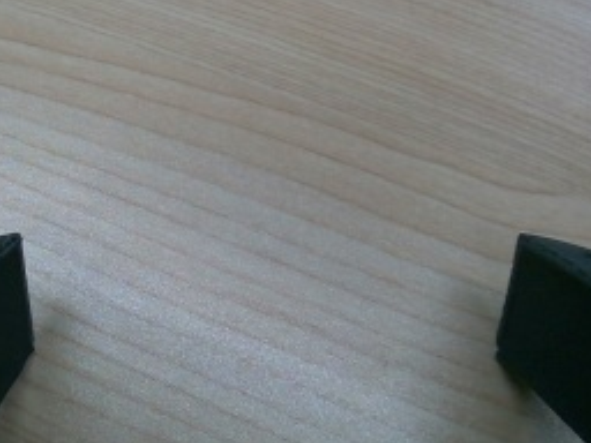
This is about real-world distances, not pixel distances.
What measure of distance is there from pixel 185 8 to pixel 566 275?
0.112 metres

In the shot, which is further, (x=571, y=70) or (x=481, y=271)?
(x=571, y=70)

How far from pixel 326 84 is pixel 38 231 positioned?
78 millimetres

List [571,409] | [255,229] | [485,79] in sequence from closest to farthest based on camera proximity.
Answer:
1. [571,409]
2. [255,229]
3. [485,79]

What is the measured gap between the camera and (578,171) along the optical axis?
0.126 meters

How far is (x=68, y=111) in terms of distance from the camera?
0.116 m

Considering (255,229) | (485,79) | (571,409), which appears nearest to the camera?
(571,409)

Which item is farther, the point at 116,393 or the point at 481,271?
the point at 481,271

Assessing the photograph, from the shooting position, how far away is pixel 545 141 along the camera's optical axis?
12.9cm

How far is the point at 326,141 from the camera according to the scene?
121 millimetres

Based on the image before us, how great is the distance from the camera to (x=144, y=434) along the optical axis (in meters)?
0.087

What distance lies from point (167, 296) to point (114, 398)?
0.85 inches

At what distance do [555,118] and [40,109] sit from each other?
0.126 metres

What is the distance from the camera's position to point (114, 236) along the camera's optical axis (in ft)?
0.338

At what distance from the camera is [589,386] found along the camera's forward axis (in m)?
0.076

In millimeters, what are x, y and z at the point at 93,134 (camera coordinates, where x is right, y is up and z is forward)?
(-48, 21, 114)

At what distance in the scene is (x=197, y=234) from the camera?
0.106 meters

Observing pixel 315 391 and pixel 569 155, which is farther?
pixel 569 155

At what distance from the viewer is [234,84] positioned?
0.126 metres

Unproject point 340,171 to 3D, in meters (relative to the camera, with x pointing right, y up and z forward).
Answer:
(0.010, 0.011, 0.118)

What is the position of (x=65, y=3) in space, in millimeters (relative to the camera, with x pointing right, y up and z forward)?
(-64, 61, 132)

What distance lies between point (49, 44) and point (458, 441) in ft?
0.429

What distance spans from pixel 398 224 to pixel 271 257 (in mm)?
29
